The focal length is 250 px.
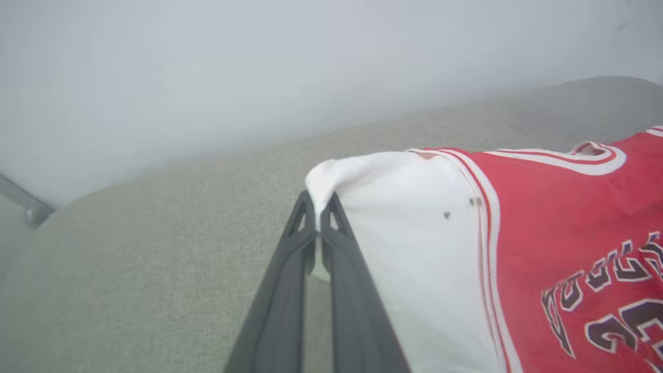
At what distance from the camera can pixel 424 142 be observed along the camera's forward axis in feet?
1.147

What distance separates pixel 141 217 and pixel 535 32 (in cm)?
78.4

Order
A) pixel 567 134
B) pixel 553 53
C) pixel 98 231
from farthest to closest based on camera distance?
pixel 553 53
pixel 567 134
pixel 98 231

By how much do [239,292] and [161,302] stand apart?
2.96 inches

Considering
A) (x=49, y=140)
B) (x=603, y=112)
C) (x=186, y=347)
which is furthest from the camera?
(x=49, y=140)

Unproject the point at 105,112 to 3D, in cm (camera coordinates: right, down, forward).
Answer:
(-38.3, -11.4, 42.2)

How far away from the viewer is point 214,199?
0.315 meters

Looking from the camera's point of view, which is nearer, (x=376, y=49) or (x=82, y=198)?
(x=82, y=198)

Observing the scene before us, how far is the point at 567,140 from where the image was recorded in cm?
33.1

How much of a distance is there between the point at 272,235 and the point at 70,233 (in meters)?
0.274

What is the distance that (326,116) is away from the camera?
534mm

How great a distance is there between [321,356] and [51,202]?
0.689 meters

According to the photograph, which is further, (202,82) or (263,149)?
(202,82)

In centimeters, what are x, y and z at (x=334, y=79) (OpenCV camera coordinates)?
(0.9, -18.9, 48.0)

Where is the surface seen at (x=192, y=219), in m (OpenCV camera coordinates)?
(-0.160, 0.049, 0.296)

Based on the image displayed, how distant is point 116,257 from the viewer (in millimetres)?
272

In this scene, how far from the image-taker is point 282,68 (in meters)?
0.443

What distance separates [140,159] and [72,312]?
0.343m

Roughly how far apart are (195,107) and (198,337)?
0.383 m

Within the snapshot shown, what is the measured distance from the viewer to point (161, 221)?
300mm

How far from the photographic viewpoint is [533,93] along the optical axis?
427 mm

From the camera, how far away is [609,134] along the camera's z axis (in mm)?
334
